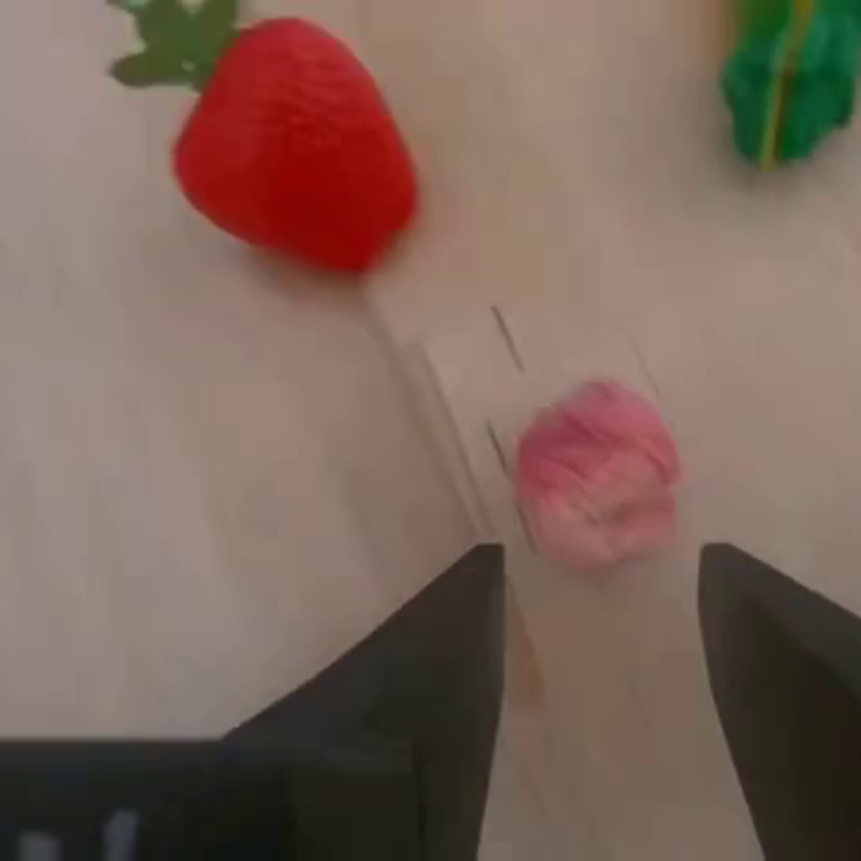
Does the photo show a red strawberry? Yes
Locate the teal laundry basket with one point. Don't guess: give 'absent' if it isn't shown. absent
